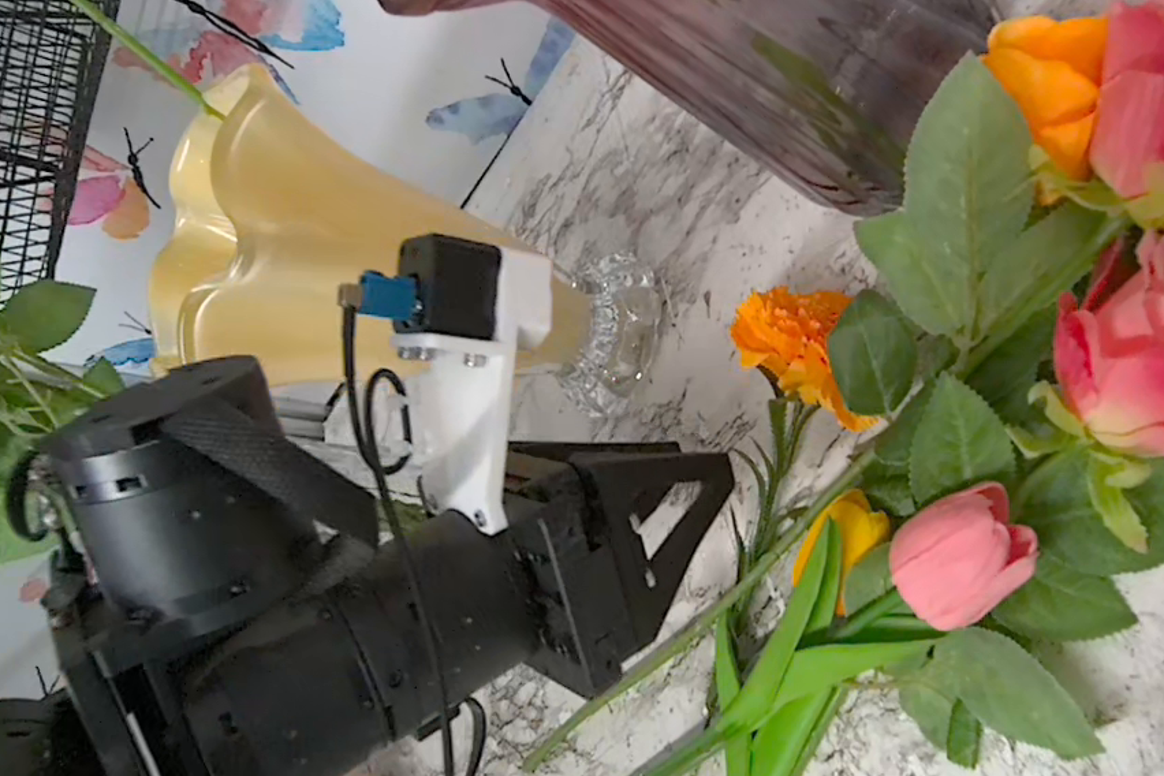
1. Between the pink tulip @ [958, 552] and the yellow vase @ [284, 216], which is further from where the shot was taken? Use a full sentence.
Of the pair the yellow vase @ [284, 216] and the pink tulip @ [958, 552], the one farther out is the yellow vase.
